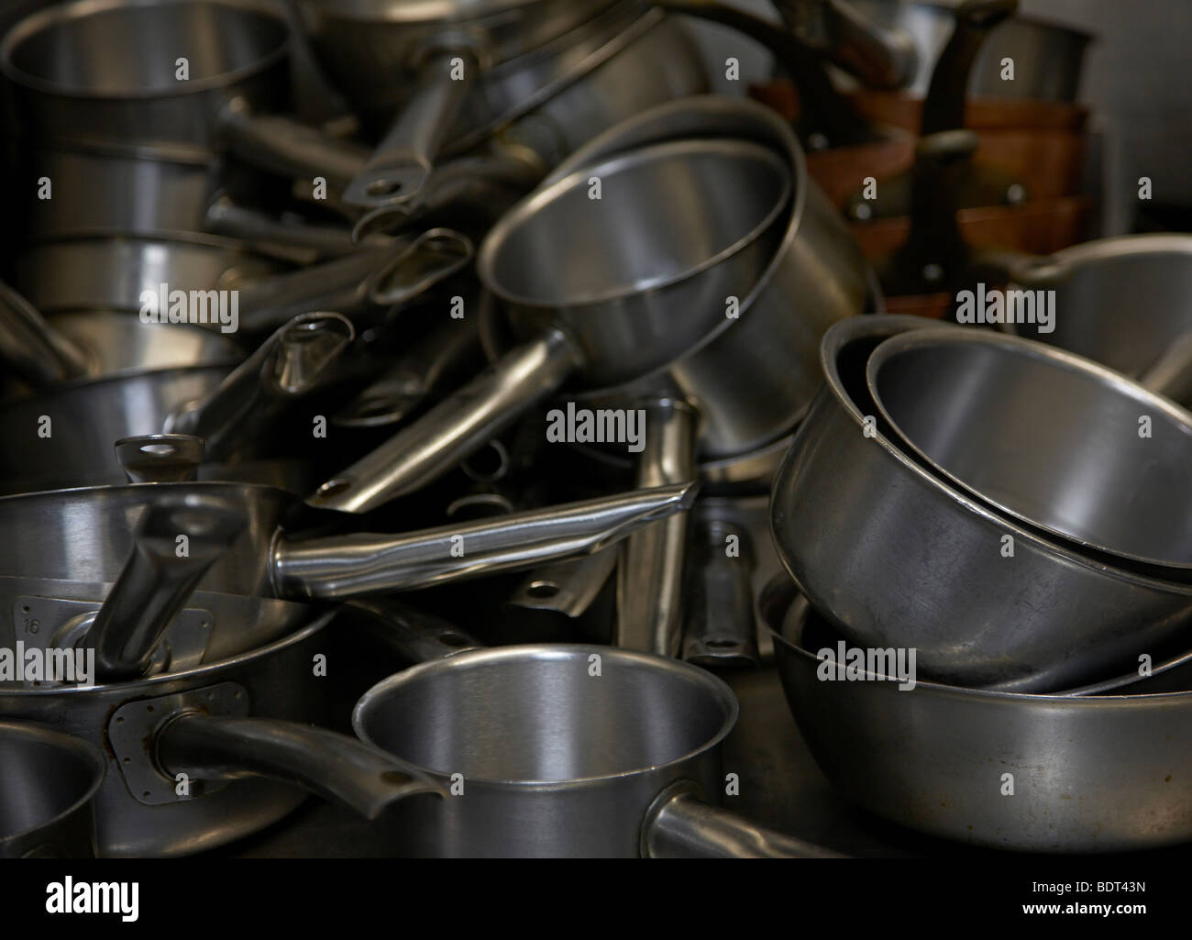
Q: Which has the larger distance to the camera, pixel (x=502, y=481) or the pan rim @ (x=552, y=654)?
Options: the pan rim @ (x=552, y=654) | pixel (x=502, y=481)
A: pixel (x=502, y=481)
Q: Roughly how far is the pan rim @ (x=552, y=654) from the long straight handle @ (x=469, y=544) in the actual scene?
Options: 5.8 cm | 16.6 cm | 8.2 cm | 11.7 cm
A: 5.8 cm
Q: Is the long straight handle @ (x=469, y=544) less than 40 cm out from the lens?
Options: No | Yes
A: No
